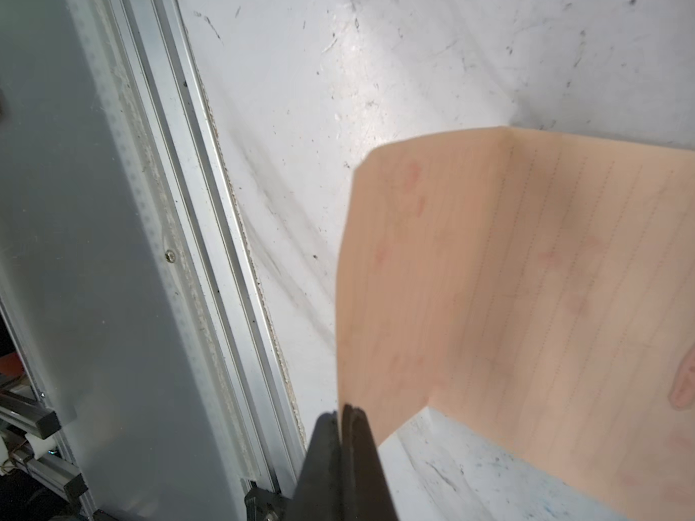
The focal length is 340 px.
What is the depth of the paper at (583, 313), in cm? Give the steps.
Real span ≈ 14.1 cm
Edges: (561, 478), (608, 140)
Apparent span = √((608 − 561)² + (478 − 140)²) = 341 px
Depth = focal length × real span / apparent span = 340 × 14.1 / 341 = 14.1 cm
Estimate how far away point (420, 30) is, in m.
0.139
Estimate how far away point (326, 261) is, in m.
0.190
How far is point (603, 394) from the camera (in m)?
0.141
